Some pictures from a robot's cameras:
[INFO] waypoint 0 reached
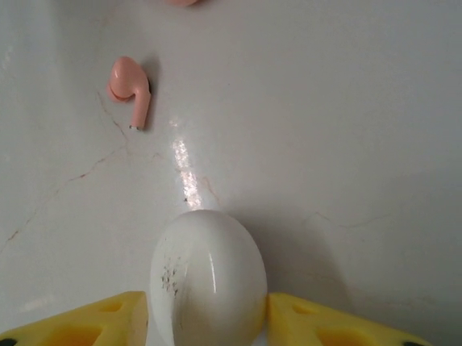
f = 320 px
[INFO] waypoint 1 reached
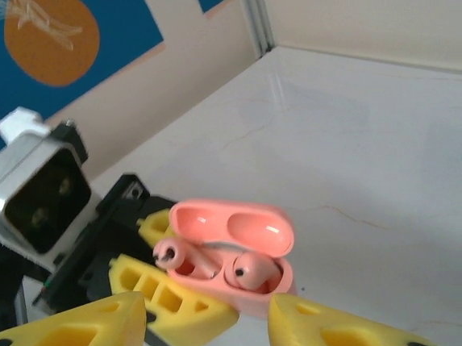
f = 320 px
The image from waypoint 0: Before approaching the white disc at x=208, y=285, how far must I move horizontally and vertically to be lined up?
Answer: right 0.0 centimeters / up 0.9 centimeters
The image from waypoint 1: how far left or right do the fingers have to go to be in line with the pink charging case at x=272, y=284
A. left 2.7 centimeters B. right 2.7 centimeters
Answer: B
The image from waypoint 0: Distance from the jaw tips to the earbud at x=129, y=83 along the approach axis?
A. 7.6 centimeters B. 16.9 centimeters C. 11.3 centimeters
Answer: A
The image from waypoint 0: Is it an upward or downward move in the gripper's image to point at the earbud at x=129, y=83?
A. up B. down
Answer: A
